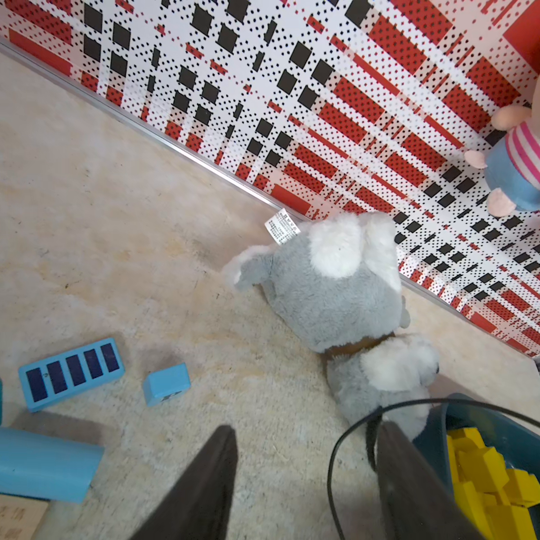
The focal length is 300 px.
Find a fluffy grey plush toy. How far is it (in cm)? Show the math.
Position in the image: (329, 278)
Endpoints: (302, 224), (334, 346)
Apparent size = √((334 − 302)² + (346 − 224)²) = 126 px
Real size ≈ 11.8 cm
Depth = focal length × real size ÷ apparent size = 300 × 11.8 ÷ 126 = 28.1 cm
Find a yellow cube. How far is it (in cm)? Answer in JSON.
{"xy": [524, 490], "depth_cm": 34.1}
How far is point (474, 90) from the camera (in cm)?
36.3
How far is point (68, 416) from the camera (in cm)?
21.6
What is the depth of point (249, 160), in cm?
47.0
